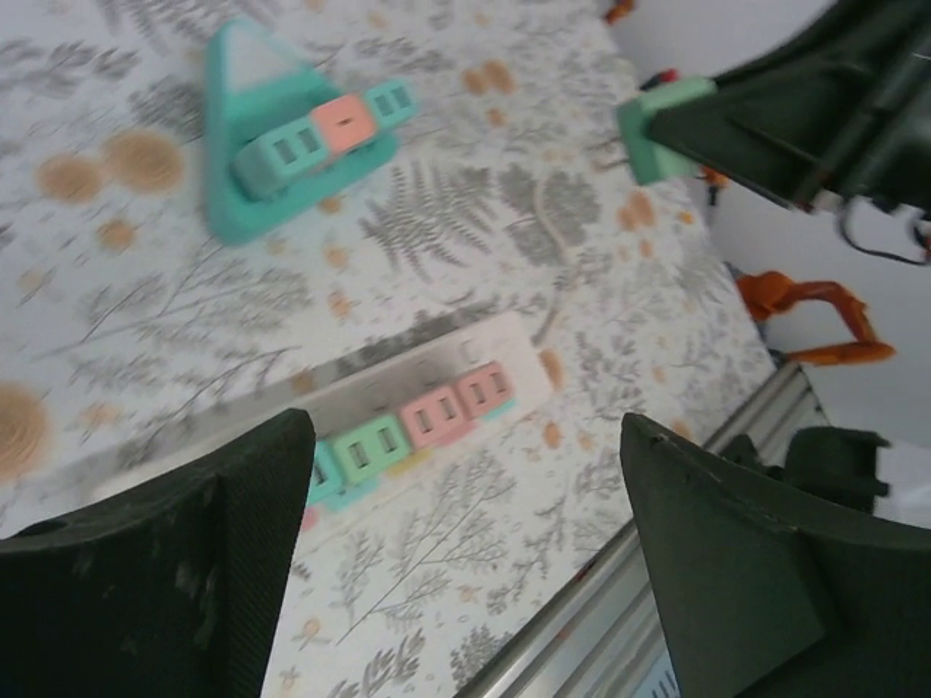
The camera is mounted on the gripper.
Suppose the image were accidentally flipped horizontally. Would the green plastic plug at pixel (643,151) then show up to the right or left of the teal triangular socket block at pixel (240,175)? left
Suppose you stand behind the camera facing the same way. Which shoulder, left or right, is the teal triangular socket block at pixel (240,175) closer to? left
